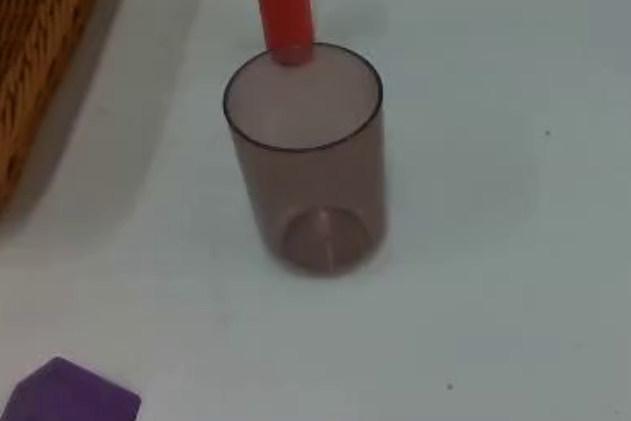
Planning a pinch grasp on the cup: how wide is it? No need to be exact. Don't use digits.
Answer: sixty-four millimetres
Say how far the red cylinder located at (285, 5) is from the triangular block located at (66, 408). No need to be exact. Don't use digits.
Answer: two hundred forty-eight millimetres
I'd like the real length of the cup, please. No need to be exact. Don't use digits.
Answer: one hundred one millimetres
